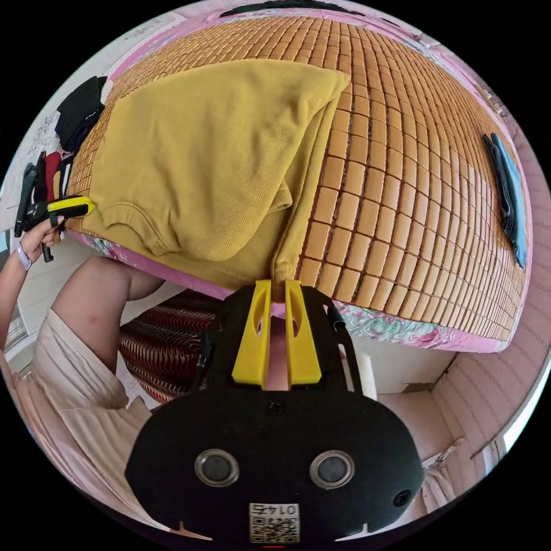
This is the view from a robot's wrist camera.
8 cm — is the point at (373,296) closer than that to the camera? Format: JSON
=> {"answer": false}
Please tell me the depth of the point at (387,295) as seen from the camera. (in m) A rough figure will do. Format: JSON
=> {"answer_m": 0.16}
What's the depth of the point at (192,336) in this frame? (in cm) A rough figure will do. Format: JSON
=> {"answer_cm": 33}
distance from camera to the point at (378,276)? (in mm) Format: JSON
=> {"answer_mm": 160}
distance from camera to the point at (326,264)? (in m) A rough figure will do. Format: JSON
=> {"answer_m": 0.16}
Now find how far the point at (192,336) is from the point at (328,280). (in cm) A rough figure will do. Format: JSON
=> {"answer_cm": 32}
